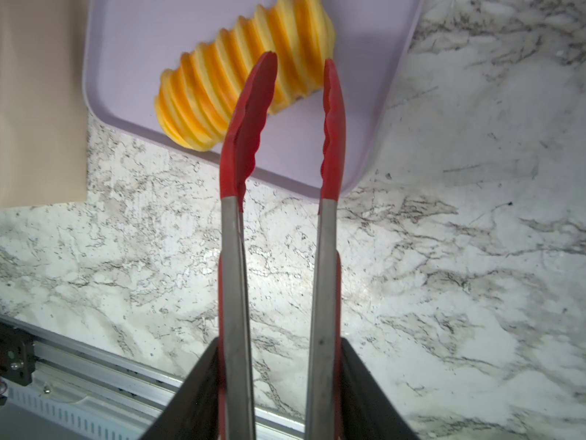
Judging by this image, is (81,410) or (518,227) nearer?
(518,227)

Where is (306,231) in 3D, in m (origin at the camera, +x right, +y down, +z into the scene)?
(0.011, 0.009, 0.218)

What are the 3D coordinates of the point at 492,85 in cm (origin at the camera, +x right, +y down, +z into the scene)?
(13.8, -8.7, 17.4)

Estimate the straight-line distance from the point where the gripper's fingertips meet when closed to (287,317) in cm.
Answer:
14.5

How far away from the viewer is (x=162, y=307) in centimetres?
26.3

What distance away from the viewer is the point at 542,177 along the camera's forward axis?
0.587 feet

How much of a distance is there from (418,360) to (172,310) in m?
0.241

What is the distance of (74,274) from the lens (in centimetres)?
28.0

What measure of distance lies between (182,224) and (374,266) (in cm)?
18.3

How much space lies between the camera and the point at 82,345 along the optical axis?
0.981ft

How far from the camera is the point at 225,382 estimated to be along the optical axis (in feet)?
0.243

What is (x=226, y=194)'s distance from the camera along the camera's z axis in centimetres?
8.7

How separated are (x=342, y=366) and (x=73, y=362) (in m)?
0.395

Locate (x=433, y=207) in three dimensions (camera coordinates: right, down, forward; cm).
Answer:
(10.8, -1.0, 19.5)

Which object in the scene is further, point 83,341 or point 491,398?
point 83,341

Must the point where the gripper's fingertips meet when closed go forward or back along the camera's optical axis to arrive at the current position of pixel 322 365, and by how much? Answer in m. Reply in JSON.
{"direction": "back", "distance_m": 0.020}

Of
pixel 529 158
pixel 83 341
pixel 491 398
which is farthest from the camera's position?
pixel 83 341

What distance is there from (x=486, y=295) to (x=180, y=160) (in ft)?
0.917

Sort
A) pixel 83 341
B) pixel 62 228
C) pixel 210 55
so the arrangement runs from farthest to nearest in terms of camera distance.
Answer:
pixel 83 341, pixel 62 228, pixel 210 55

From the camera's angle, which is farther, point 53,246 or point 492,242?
point 53,246

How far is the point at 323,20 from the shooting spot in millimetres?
148

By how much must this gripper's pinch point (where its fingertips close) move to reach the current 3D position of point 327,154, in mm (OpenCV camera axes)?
(20, -72, 3)

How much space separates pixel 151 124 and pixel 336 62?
17.5 centimetres

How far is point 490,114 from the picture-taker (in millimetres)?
177

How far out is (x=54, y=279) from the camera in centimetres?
28.8

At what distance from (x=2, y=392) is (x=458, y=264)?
0.599 metres

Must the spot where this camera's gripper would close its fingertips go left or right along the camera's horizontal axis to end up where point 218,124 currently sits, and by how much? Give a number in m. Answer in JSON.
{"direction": "left", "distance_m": 0.047}
